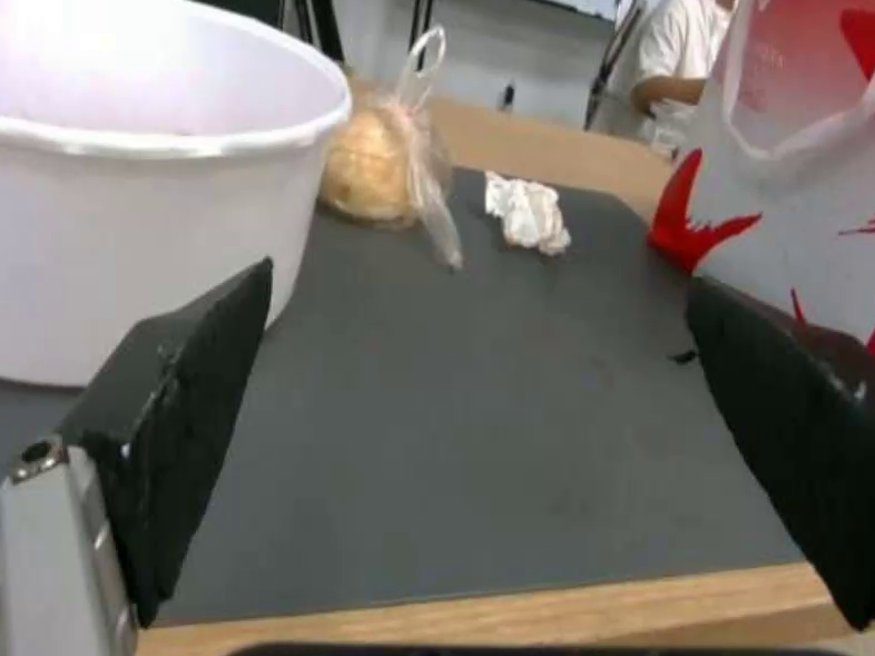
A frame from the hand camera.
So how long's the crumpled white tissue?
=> 65 mm
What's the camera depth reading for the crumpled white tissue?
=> 440 mm
